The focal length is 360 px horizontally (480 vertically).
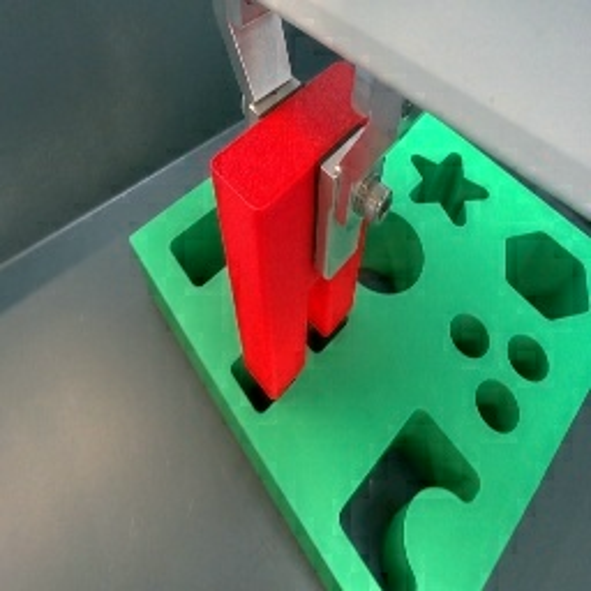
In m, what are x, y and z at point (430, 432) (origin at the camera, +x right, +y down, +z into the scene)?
(0.073, 0.053, 0.186)

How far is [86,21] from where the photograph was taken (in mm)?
250

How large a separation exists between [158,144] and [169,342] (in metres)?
0.143

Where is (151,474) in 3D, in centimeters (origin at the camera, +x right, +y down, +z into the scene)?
(-8.2, 8.0, 21.3)

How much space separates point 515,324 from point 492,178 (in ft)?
0.299

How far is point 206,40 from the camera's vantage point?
0.305m

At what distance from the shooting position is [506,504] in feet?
0.537

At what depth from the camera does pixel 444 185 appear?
10.96 inches

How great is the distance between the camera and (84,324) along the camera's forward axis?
254 mm

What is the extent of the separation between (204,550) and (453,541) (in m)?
0.128

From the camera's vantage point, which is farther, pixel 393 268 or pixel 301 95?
pixel 393 268

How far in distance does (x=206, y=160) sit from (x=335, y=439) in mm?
233

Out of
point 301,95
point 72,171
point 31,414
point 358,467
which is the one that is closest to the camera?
point 301,95

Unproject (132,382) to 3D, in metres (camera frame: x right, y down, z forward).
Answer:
(-0.103, 0.043, 0.237)

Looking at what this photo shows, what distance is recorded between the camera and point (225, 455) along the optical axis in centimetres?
21.8

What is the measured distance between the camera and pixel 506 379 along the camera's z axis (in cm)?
19.0

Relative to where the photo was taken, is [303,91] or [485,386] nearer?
[303,91]

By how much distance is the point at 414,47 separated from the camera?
0.068 metres

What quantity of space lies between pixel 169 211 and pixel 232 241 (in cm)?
12.6

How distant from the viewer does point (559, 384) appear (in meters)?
0.189

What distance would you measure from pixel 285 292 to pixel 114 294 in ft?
0.584

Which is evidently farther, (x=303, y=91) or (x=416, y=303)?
(x=416, y=303)

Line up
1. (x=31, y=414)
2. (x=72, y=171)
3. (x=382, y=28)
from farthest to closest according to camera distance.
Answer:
(x=72, y=171) → (x=31, y=414) → (x=382, y=28)
